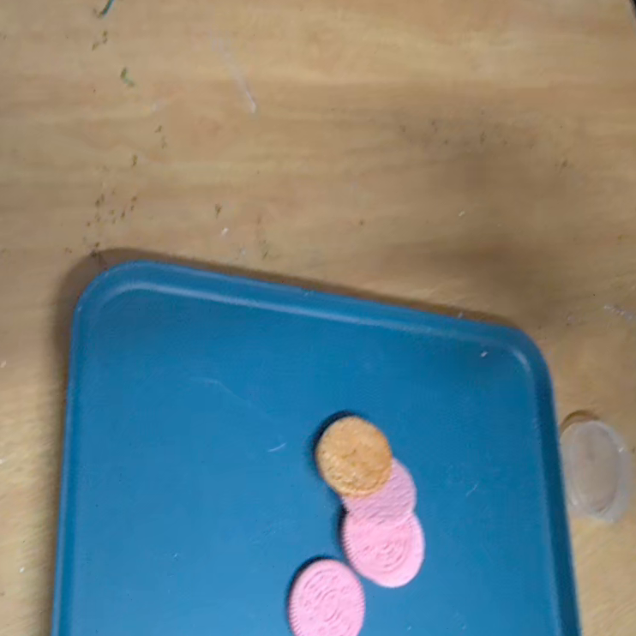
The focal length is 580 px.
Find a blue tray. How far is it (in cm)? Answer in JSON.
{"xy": [213, 368], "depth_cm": 29.6}
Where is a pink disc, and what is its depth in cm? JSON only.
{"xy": [327, 593], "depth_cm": 29.5}
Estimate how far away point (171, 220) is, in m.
0.305
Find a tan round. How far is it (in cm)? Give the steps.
Location: (351, 453)
Endpoints: (336, 421), (371, 492)
Span in pixels = sqrt((371 - 336)**2 + (492 - 421)**2) = 79 px
True span ~ 4.0 cm
Depth = focal length * true span / span in pixels = 580 * 4.0 / 79 = 29.4 cm
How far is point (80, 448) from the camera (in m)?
0.258
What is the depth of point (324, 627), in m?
0.290
